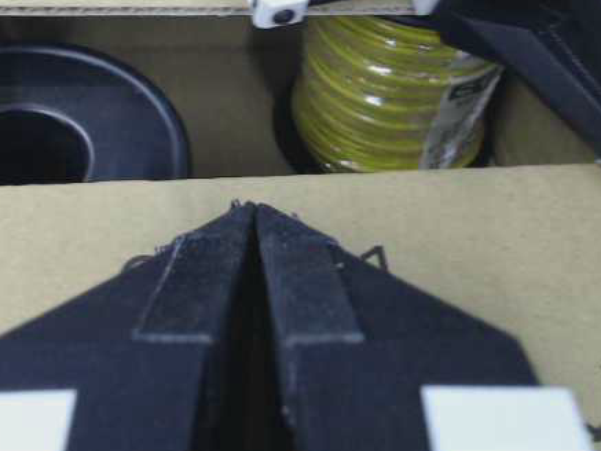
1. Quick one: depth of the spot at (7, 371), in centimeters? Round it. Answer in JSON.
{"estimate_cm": 9}
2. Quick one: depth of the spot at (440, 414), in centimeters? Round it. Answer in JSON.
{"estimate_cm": 8}
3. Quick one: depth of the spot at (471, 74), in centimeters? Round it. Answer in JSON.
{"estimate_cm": 18}
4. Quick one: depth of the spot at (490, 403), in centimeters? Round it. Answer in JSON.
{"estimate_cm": 8}
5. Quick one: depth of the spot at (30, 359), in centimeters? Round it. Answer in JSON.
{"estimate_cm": 9}
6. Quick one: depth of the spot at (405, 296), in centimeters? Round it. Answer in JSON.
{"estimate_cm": 10}
